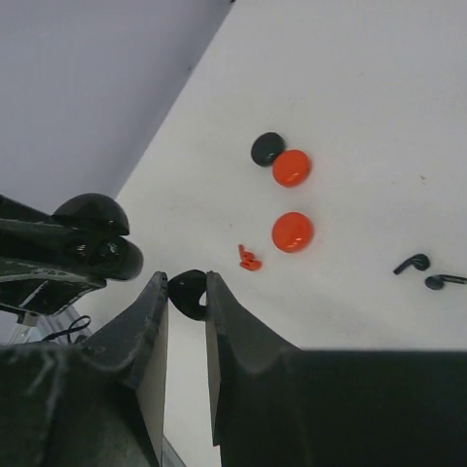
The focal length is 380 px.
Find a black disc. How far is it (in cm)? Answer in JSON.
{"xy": [269, 145], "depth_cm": 51.0}
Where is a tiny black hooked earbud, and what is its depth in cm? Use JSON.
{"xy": [420, 262], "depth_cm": 35.2}
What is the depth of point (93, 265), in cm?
20.0
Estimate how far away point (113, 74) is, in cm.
72.9
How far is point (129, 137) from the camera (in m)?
0.804
